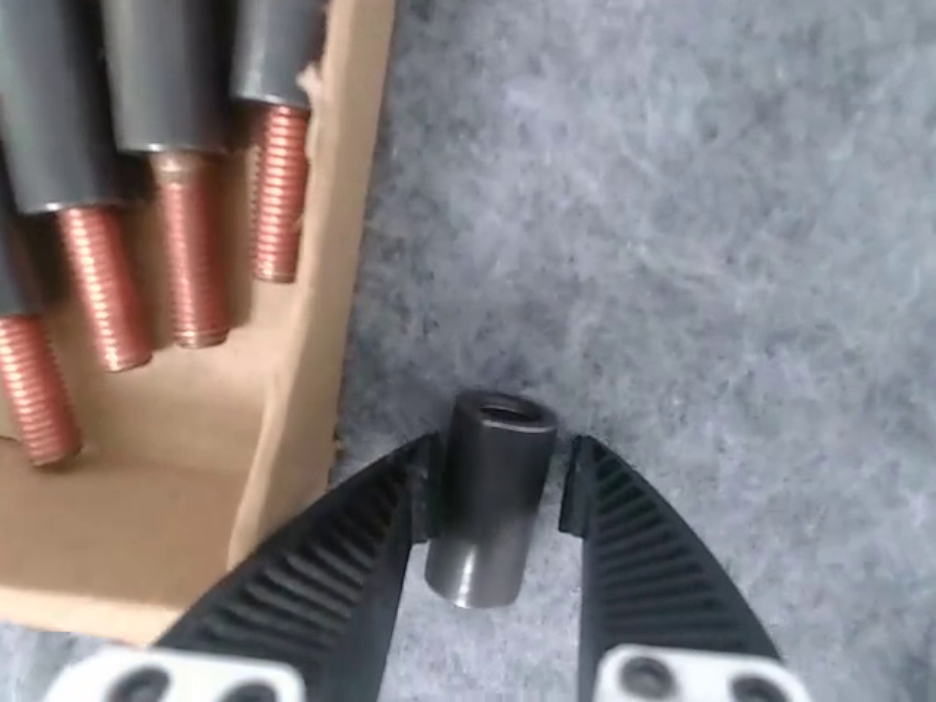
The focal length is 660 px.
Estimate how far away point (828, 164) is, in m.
0.12
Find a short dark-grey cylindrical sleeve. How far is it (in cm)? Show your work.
Position in the image: (490, 512)
Endpoints: (464, 605), (511, 396)
Span in the image = √((511 - 464)² + (605 - 396)²) = 214 px
Real span ≈ 3.9 cm
Distance from the camera = focal length · real span / span in the image = 660 · 3.9 / 214 = 12.0 cm
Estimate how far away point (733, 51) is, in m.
0.12
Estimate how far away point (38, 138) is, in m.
0.11
